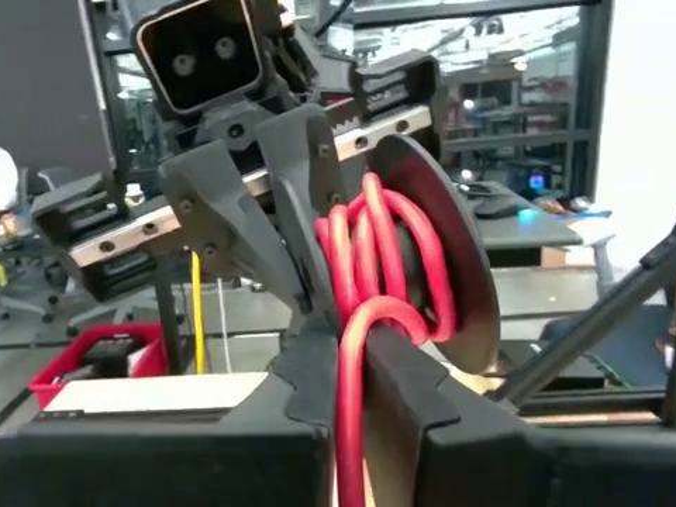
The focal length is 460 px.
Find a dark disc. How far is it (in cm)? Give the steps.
Position in the image: (407, 169)
Edges: (399, 135), (488, 366)
Size in pixels = sqrt((488 - 399)^2 + (366 - 135)^2) = 248 px
Real size ≈ 6.3 cm
Depth = focal length * real size / size in pixels = 460 * 6.3 / 248 = 11.7 cm
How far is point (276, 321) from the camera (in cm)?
275.2
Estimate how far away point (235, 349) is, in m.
2.454
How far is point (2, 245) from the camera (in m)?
1.760
